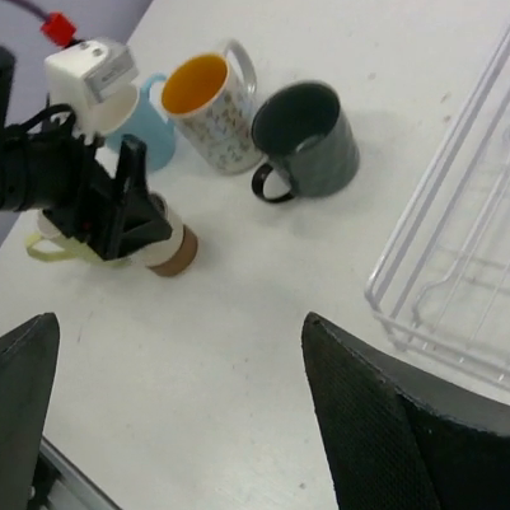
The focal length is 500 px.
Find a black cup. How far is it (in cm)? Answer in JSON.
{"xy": [300, 126], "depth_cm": 54.1}
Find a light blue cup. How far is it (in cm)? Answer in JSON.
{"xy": [127, 112], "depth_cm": 64.2}
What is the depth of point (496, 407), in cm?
7.6
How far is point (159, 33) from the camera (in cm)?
82.8
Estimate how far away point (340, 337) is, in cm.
11.3
